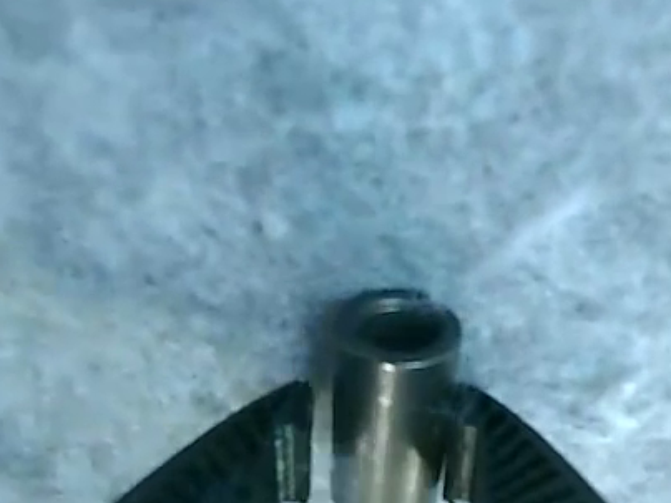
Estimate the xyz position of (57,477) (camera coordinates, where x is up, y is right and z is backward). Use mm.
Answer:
(-42, -52, -142)

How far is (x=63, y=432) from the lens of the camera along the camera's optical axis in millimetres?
136

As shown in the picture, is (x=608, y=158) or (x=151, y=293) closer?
(x=608, y=158)

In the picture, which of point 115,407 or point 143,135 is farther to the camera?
point 115,407

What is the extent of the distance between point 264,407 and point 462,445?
0.029 m

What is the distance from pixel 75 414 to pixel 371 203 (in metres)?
0.069

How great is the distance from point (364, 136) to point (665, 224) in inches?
1.61

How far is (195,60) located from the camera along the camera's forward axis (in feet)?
0.315

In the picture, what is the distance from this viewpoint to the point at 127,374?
0.413ft

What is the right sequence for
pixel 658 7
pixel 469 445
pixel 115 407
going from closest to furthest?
pixel 658 7 → pixel 469 445 → pixel 115 407

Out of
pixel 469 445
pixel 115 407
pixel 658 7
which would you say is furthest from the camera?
pixel 115 407

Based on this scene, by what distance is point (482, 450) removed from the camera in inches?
4.04

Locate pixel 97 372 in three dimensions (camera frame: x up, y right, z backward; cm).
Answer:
(-2.0, -4.0, -12.7)

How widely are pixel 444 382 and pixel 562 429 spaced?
0.091 feet

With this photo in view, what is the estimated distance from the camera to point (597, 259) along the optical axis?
0.330ft

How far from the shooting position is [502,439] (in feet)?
0.340

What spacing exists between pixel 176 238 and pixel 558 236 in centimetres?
5.4

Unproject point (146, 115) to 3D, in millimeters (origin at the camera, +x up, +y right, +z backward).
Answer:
(18, -25, -101)

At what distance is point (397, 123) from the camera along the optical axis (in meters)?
0.096

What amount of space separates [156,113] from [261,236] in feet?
0.072

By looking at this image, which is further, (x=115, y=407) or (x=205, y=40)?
(x=115, y=407)

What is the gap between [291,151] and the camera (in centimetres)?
10.0

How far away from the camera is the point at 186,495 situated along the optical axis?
9.7 cm
